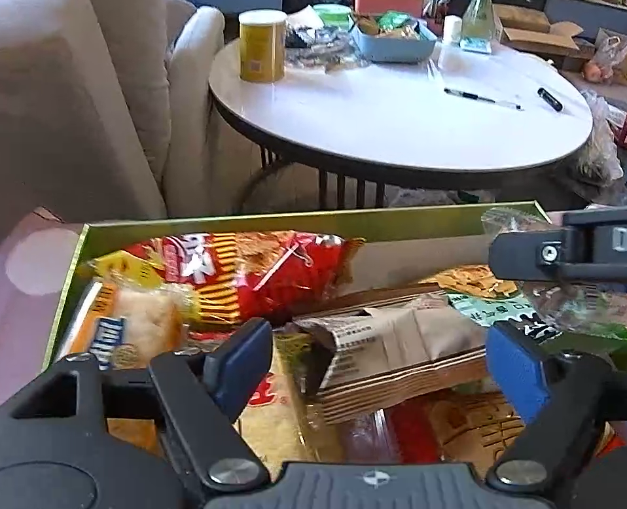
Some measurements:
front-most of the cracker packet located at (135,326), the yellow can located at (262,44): The cracker packet.
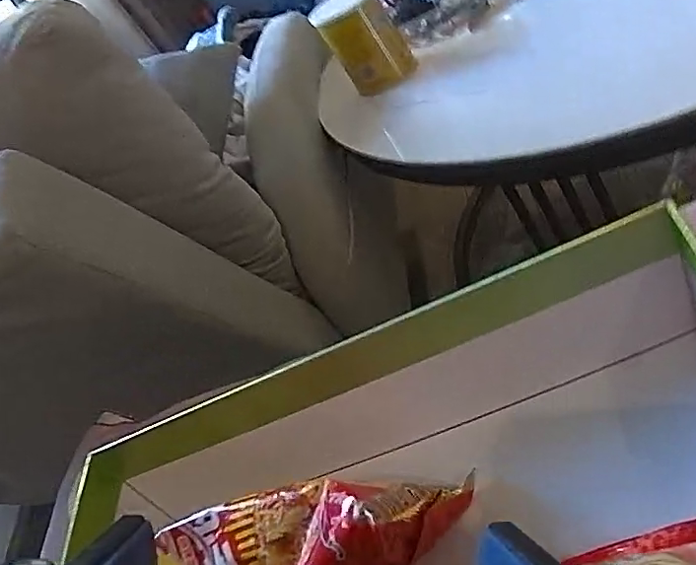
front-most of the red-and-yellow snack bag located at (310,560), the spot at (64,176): The red-and-yellow snack bag located at (310,560).
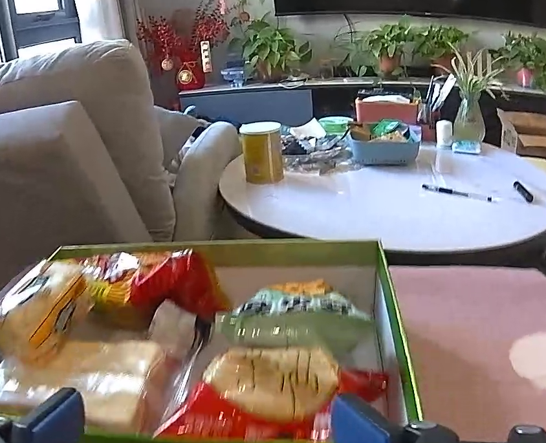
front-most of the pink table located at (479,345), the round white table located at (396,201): The pink table.
